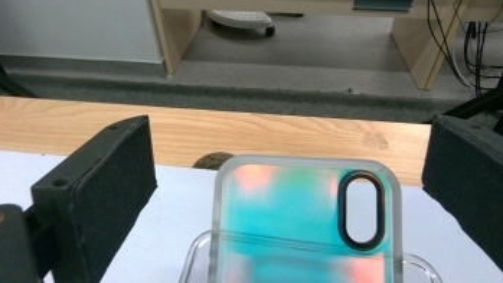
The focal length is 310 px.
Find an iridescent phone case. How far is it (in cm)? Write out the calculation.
Position in the image: (281, 238)
Edge pixels: (214, 219), (399, 219)
Size in the image = 399 - 214 = 185 px
Actual size: about 7.6 cm
Distance from the camera = focal length * actual size / size in the image = 310 * 7.6 / 185 = 12.7 cm
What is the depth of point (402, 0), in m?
1.17
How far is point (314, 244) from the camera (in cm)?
12.8
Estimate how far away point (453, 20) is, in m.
1.19
